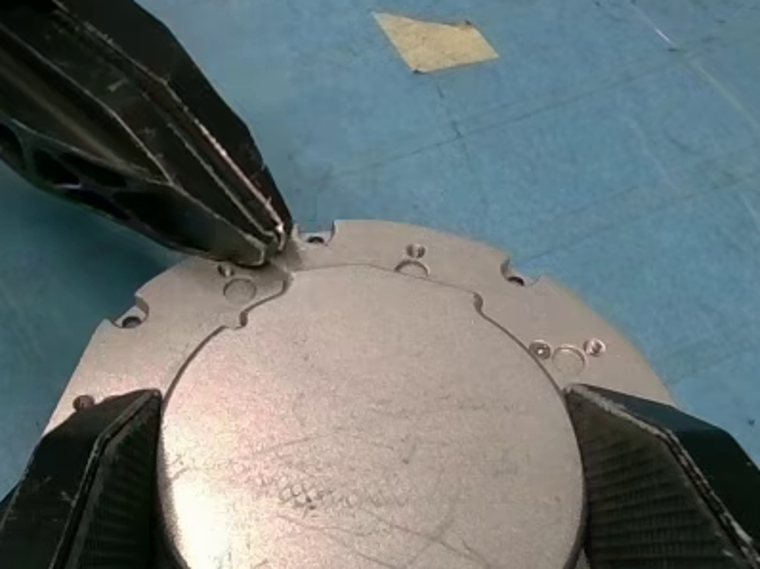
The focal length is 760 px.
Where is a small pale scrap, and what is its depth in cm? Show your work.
Position in the image: (432, 46)
Endpoints: (389, 41), (496, 52)
Apparent size = sqrt((496 - 389)^2 + (52 - 41)^2) = 108 px
Actual size ≈ 2.9 cm
Depth = focal length * actual size / apparent size = 760 * 2.9 / 108 = 20.4 cm
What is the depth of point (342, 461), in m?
0.09
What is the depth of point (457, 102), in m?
0.19
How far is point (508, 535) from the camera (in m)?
0.09
